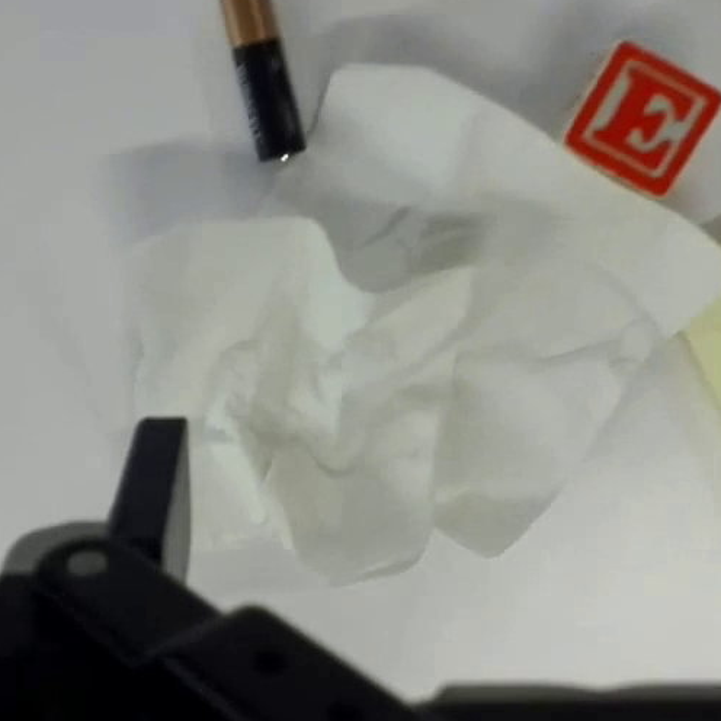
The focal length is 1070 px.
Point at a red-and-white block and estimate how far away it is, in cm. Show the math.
Pixel: (643, 118)
Opposite edges: (609, 173), (675, 65)
Size in the image = √((675 − 609)² + (173 − 65)²) = 127 px
Physical size ≈ 3.0 cm
Distance = focal length × physical size ÷ size in the image = 1070 × 3.0 ÷ 127 = 25.3 cm
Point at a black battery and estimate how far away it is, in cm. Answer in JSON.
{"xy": [266, 82], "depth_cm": 30.1}
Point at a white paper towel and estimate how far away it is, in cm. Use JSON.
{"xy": [417, 351], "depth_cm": 30.6}
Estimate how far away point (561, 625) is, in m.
0.334
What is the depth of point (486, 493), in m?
0.319
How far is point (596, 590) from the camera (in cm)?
32.9
